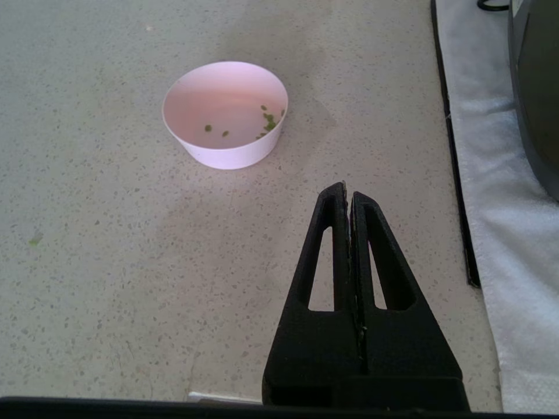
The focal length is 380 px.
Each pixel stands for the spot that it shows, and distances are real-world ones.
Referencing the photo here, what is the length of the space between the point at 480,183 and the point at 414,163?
0.217ft

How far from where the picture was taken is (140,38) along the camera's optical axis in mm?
491

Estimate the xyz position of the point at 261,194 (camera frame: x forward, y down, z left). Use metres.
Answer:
(0.362, -0.014, 0.017)

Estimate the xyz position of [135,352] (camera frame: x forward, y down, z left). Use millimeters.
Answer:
(292, 109, 108)

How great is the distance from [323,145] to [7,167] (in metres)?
0.310

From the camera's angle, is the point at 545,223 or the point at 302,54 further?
the point at 302,54

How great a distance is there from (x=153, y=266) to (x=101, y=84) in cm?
24.2

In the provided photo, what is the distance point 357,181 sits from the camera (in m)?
0.370

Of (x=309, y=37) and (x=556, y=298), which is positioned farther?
(x=309, y=37)

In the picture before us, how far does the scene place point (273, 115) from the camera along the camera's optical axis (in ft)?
1.289

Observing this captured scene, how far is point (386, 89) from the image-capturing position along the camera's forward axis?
1.450ft

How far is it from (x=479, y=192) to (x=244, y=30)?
35.6 cm

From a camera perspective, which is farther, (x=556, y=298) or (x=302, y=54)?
(x=302, y=54)

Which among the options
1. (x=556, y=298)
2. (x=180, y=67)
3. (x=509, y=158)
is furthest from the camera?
(x=180, y=67)

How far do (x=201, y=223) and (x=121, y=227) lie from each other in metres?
0.069

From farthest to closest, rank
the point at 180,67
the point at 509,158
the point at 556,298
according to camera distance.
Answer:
the point at 180,67
the point at 509,158
the point at 556,298

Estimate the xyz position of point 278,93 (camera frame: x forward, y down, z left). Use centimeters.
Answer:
(38.0, -11.5, 0.0)

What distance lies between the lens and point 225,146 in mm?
389

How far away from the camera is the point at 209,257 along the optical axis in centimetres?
32.9

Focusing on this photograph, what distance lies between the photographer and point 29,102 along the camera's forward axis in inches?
16.97

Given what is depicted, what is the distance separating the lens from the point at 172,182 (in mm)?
370

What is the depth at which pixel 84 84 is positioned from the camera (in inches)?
17.49

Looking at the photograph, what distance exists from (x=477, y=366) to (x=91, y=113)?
441 mm
